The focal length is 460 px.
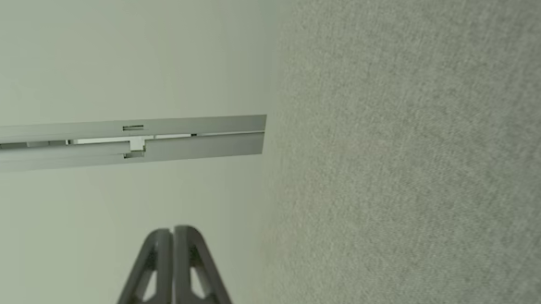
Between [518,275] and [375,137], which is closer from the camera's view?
[518,275]

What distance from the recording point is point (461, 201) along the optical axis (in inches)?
7.43

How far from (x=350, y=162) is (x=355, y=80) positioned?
43 mm

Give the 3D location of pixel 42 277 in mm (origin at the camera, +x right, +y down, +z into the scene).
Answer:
(-440, 243, 805)

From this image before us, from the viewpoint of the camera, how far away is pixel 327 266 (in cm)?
28.9

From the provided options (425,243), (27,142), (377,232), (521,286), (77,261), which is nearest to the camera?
(521,286)

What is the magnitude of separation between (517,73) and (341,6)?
0.427ft

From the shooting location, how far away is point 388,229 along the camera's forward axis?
23.1cm

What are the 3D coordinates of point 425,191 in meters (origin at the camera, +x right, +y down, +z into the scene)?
(0.061, 0.017, 0.207)

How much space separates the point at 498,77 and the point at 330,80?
12.4 cm

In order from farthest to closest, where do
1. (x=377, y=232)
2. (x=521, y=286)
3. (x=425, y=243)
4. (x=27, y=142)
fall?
(x=27, y=142), (x=377, y=232), (x=425, y=243), (x=521, y=286)

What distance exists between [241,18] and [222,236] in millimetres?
395

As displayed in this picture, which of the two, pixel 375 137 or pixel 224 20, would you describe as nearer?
pixel 375 137

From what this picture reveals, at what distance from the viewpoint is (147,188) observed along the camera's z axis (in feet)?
2.597

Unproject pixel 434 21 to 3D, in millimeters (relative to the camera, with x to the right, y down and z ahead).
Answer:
(61, -50, 204)

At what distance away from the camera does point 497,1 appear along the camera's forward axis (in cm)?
17.5

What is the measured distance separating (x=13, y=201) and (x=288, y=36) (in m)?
0.609

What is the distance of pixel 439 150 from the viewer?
200 mm

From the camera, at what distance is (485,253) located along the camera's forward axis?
0.585 feet

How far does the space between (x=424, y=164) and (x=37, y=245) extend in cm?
76.9

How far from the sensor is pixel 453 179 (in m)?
0.192

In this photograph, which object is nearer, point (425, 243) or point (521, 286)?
point (521, 286)

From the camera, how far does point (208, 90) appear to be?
75.2 cm
